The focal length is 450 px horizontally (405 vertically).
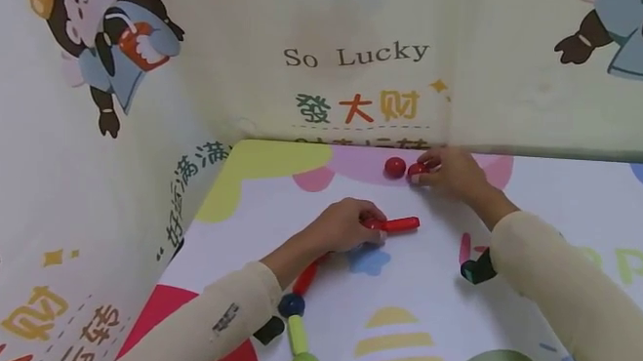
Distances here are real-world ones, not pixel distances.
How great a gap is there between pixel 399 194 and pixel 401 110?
0.513 feet

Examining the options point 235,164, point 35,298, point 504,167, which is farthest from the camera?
point 235,164

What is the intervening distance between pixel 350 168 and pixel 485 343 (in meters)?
0.352

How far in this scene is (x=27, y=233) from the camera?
21.93 inches

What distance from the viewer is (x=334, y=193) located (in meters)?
0.722

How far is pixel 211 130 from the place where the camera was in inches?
35.49

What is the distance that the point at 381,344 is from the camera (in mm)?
543

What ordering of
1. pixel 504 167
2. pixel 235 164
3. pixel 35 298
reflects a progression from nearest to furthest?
pixel 35 298 < pixel 504 167 < pixel 235 164

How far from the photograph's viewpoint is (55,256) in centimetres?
58.9

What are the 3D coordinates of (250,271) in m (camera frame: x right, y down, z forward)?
(-0.071, 0.102, 0.470)

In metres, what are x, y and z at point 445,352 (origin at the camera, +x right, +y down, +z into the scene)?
(0.145, 0.225, 0.523)

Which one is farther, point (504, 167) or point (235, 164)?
point (235, 164)

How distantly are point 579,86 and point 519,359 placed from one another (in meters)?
0.418

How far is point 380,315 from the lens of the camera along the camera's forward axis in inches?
22.40

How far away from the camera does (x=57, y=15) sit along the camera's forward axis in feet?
1.759

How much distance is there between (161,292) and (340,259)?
0.837 feet

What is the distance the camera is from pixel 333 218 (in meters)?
0.571

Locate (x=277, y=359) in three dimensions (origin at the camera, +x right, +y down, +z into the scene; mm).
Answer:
(-51, 238, 558)

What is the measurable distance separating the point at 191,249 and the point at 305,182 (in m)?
0.204

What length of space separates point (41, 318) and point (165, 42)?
0.460 m

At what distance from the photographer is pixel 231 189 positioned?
29.53 inches
